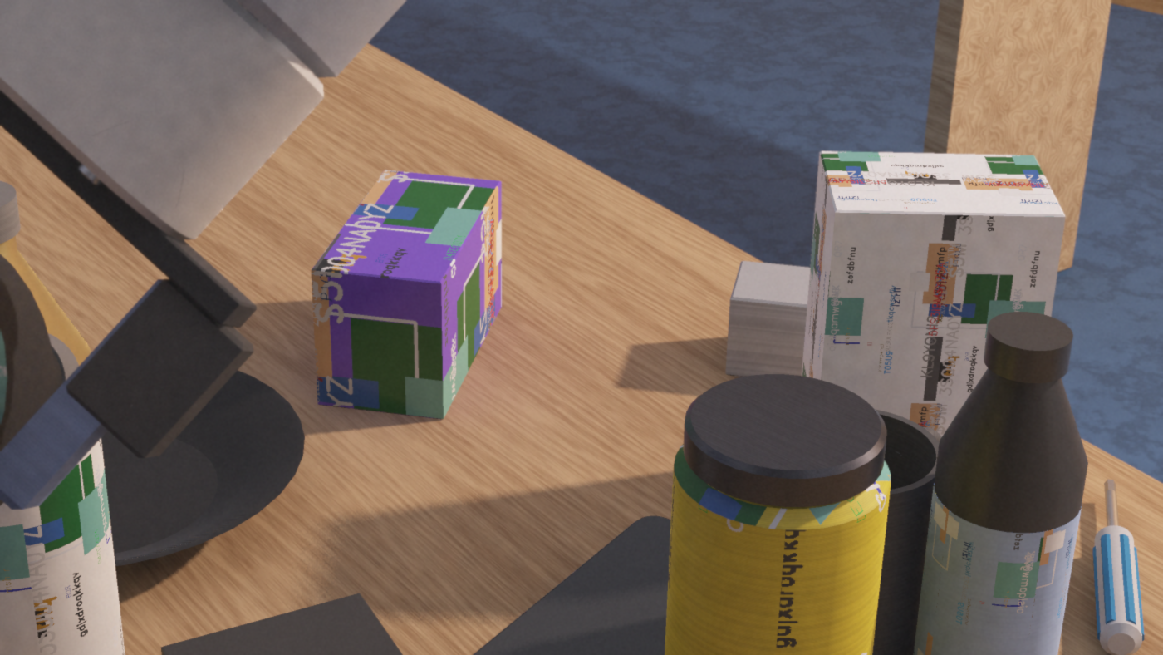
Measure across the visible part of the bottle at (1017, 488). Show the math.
Actual size ≈ 5.3 cm
Opposite edges: (934, 478), (1082, 497)
Size in the image = sqrt((1082 - 934)^2 + (497 - 478)^2) = 149 px
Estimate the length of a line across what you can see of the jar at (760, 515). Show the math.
Actual size ≈ 7.3 cm
Opposite edges: (671, 511), (886, 522)
Size in the image = sqrt((886 - 671)^2 + (522 - 511)^2) = 215 px
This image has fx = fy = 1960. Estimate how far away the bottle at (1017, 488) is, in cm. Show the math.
Depth = focal length * actual size / size in the image = 1960 * 5.3 / 149 = 69.7 cm
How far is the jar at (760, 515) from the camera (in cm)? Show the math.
Depth = focal length * actual size / size in the image = 1960 * 7.3 / 215 = 66.5 cm
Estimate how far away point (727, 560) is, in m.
0.66
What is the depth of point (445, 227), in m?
0.99
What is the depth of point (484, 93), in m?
3.23
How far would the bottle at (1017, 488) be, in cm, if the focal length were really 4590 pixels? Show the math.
Depth = focal length * actual size / size in the image = 4590 * 5.3 / 149 = 163.3 cm
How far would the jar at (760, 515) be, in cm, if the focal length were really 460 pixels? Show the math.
Depth = focal length * actual size / size in the image = 460 * 7.3 / 215 = 15.6 cm
